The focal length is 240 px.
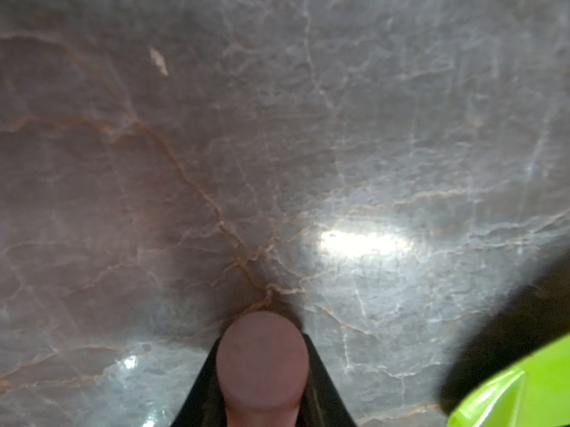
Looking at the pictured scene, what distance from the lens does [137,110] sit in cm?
5.8

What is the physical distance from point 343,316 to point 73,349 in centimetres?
10.7

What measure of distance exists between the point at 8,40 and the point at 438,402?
0.660 feet

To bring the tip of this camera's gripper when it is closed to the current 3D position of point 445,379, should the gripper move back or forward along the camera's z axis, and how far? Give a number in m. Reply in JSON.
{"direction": "forward", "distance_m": 0.024}

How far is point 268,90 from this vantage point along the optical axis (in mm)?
60

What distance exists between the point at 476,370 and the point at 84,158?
17.3 centimetres

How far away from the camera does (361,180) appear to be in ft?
0.242

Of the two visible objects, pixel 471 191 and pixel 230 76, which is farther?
pixel 471 191

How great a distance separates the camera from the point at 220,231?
0.245ft

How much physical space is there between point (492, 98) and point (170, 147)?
0.283 feet

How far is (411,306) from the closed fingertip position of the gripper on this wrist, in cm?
6.0

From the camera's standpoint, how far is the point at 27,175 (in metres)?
0.060

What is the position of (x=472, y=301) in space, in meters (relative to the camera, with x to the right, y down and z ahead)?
(0.071, 0.031, 0.100)

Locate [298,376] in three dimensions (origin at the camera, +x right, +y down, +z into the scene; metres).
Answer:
(0.003, 0.042, 0.067)

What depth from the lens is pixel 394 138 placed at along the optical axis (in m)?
0.070

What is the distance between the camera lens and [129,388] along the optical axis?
10.0 centimetres

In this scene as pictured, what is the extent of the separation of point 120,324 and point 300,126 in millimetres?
93

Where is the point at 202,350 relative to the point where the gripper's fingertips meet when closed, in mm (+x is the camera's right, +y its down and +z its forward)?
(-24, 3, 0)

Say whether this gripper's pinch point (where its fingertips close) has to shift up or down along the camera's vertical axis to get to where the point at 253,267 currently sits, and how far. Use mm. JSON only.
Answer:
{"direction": "up", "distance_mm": 33}

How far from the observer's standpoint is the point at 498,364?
11.9 centimetres

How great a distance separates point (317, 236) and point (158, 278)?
0.183 feet

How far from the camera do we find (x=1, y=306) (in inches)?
2.98

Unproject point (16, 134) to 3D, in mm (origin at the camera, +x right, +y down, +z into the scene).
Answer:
(-71, -19, 56)

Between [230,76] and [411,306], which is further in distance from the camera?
[411,306]
